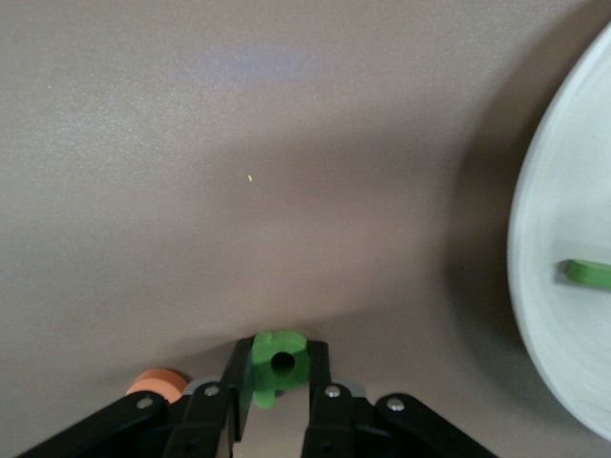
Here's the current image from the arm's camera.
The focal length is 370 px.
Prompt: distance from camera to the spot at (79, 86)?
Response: Roughly 13.3 centimetres from the viewpoint.

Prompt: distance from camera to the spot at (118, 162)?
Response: Roughly 13.9 centimetres from the viewpoint.

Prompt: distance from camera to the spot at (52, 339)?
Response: Roughly 15.5 centimetres from the viewpoint.

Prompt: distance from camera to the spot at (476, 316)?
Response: Roughly 15.6 centimetres from the viewpoint.

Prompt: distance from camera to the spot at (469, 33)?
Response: Roughly 13.1 centimetres from the viewpoint.

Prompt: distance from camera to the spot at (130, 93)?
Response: Roughly 13.3 centimetres from the viewpoint.

